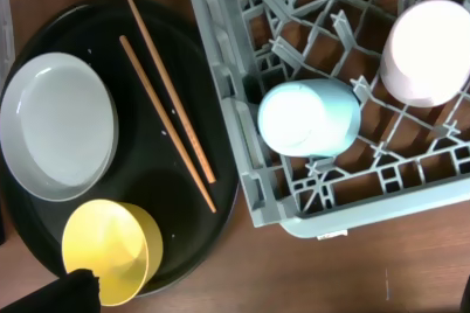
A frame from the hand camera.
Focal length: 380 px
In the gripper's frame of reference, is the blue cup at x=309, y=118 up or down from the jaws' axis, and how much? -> Down 2.5 cm.
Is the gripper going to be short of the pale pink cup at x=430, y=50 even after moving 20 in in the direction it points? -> No.
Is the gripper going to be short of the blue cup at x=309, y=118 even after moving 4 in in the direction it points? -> Yes.
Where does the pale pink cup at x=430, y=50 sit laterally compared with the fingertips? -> Right 10.4 cm.
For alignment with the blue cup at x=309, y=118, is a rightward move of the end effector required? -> Yes.
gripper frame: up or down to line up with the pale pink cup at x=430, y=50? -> Up.
